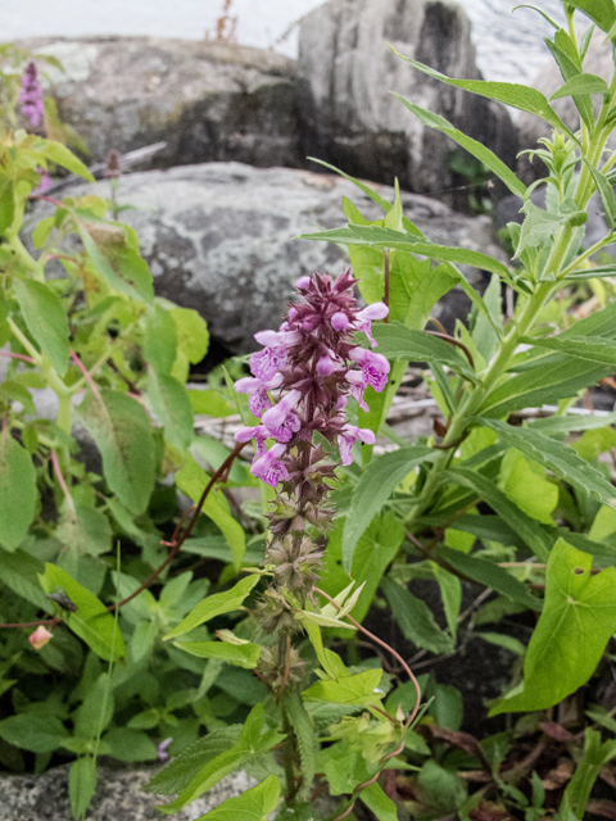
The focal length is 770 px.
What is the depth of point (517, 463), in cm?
42.2
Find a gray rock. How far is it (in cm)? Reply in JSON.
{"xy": [254, 236], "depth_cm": 83.1}
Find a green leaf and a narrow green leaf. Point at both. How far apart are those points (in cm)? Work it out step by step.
Green leaf: pixel (408, 245), depth ≈ 30.1 cm
Narrow green leaf: pixel (501, 93), depth ≈ 29.1 cm
Offset across the image ≈ 6.5 cm
Depth offset = 30.1 - 29.1 = 1.0 cm
Distance = √(offset across the image² + depth offset²) = √(6.5² + 1.0²) = 6.6 cm
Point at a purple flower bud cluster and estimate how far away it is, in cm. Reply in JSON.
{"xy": [312, 379], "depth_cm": 25.5}
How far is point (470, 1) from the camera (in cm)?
97.4
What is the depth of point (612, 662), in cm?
48.7
